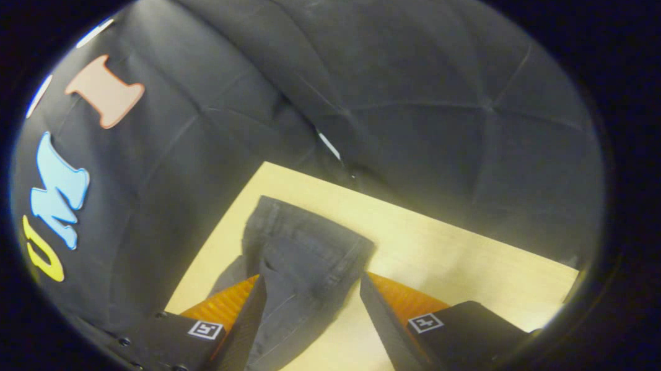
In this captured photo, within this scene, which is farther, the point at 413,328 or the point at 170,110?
the point at 170,110

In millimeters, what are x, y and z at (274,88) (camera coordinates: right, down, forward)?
(-159, -335, 519)

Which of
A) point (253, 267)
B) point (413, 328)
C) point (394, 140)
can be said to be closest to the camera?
point (413, 328)

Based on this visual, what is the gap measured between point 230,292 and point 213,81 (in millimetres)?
573

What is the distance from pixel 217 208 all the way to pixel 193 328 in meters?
0.61

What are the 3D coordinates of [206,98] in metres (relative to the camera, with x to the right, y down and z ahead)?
(-0.332, -0.281, 0.422)

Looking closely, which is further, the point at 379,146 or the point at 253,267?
the point at 379,146

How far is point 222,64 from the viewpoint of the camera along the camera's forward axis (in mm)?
393

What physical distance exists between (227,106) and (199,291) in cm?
56.5

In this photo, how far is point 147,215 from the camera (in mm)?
406

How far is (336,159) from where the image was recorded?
2.355 feet

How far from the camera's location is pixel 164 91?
336 millimetres

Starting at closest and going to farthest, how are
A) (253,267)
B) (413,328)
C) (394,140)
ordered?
(413,328), (253,267), (394,140)

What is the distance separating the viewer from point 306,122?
24.99 inches

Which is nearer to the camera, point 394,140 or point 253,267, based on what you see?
point 253,267

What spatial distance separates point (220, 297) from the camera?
0.09 metres

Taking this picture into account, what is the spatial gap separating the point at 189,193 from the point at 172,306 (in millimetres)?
424

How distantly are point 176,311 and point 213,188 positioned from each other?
464 millimetres

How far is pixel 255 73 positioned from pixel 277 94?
0.349ft

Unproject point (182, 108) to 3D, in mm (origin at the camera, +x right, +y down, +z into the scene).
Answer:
(-393, -248, 391)

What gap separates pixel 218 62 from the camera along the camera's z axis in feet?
1.26

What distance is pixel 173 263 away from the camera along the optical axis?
0.48m

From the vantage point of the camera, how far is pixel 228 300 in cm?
8.6
